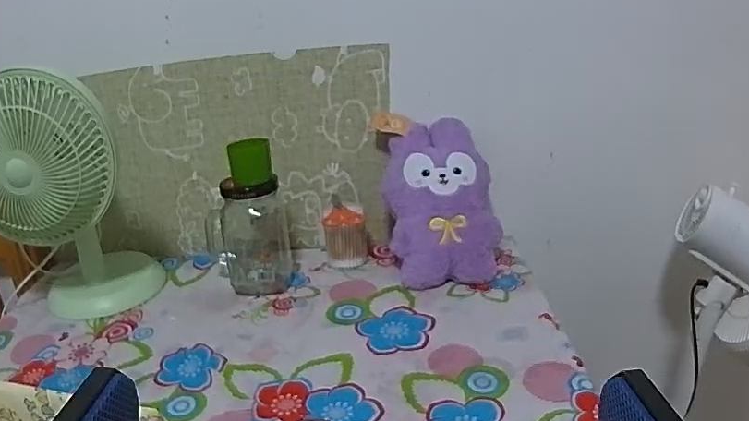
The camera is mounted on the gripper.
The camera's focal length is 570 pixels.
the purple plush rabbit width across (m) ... 0.12
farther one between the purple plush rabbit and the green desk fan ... purple plush rabbit
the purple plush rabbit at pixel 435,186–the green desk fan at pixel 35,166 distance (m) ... 0.47
